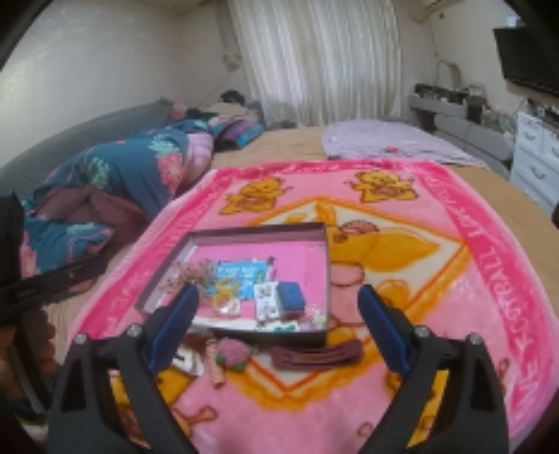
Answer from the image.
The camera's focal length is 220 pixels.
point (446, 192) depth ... 46 cm.
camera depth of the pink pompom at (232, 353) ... 21 cm.
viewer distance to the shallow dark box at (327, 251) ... 33 cm.
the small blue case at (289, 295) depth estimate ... 27 cm.
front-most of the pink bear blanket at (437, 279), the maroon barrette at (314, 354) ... The maroon barrette.
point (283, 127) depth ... 230 cm.
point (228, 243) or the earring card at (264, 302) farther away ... Point (228, 243).
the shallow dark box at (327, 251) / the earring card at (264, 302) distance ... 12 cm.
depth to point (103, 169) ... 44 cm.
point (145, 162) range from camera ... 55 cm.
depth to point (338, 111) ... 234 cm.
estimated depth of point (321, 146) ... 101 cm.
